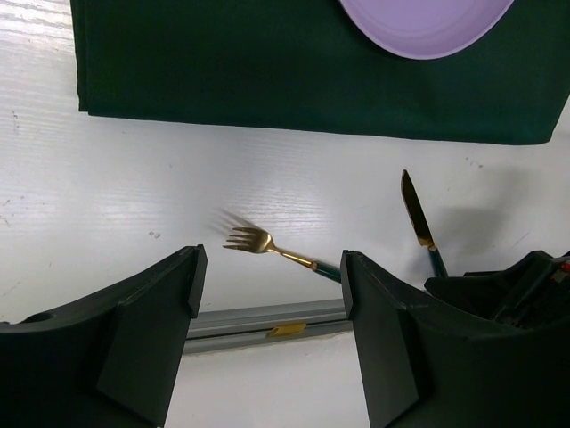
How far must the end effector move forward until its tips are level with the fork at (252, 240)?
10.5 centimetres.
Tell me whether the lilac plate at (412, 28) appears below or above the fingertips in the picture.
Above.
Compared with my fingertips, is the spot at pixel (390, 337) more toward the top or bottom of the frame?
Bottom.
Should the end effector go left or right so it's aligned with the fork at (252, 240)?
Left.
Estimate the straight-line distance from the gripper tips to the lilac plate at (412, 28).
23.7 centimetres.
